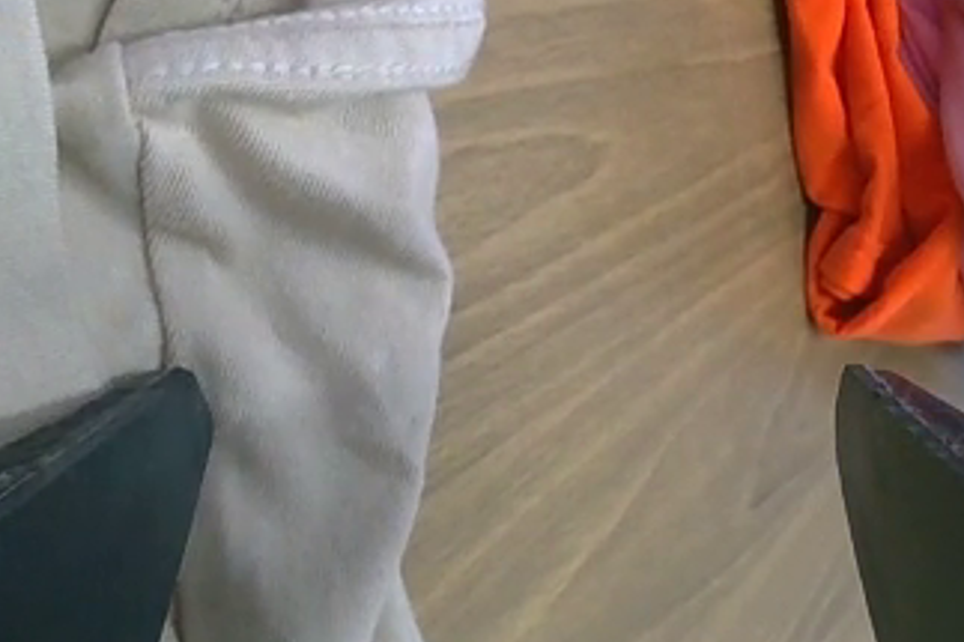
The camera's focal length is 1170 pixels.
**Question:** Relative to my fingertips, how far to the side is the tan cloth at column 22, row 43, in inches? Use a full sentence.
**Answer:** The off-center distance of the tan cloth at column 22, row 43 from the gripper centerline is 2.2 inches left.

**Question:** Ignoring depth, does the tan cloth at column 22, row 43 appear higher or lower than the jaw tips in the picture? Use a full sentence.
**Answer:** The tan cloth at column 22, row 43 is higher in the picture.

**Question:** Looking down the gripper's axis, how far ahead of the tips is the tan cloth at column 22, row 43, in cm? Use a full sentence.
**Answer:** Ignoring sideways offset, the tan cloth at column 22, row 43 is ahead of the fingertips along the gripper's pointing direction by 2.2 centimeters.

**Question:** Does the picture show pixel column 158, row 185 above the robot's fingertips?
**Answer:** Yes.

